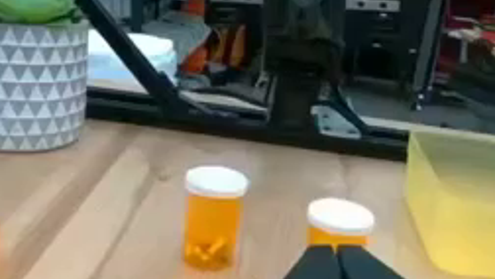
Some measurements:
Looking at the picture, what's the actual width of the pill bottle @ column 217, row 185? Give it in centimeters.

3.7 centimeters

please estimate depth for the pill bottle @ column 217, row 185
Give it in centimeters.

45.3 centimeters

What is the true length of the pill bottle @ column 217, row 185, not its size in pixels? Give it in centimeters.

7.3 centimeters

Compute the depth of the cap @ column 338, row 217 in camera coordinates. Give it in centimeters.

43.0 centimeters

